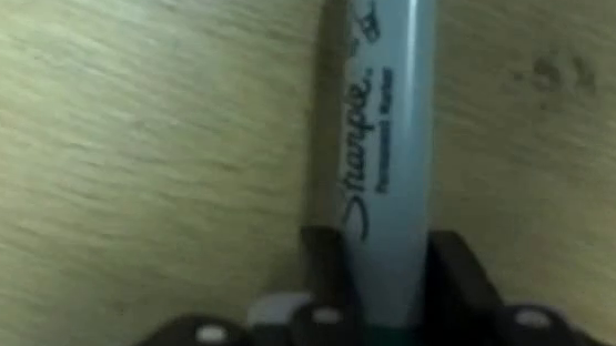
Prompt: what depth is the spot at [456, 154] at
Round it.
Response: The spot at [456, 154] sits about 9 in away.

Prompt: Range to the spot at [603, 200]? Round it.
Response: 10 in.

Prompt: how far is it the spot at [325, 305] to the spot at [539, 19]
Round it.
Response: I get 5 in.

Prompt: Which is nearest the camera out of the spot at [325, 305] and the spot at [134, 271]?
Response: The spot at [325, 305] is nearer the lens.

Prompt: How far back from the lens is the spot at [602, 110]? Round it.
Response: Around 10 in.

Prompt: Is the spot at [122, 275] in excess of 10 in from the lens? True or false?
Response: False.

